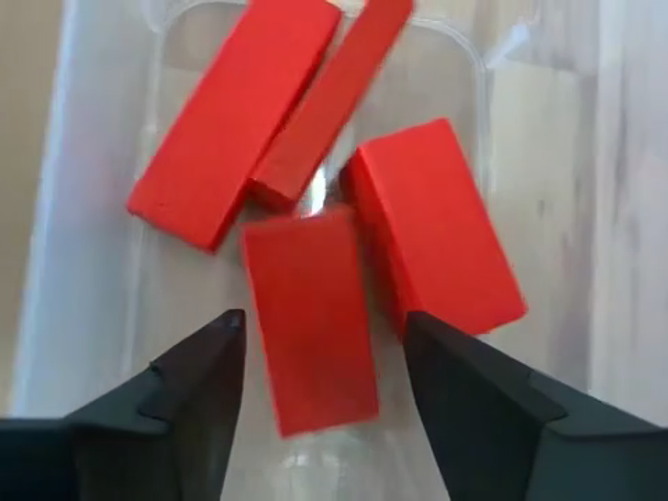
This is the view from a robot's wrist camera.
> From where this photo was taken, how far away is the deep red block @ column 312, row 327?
~4.7in.
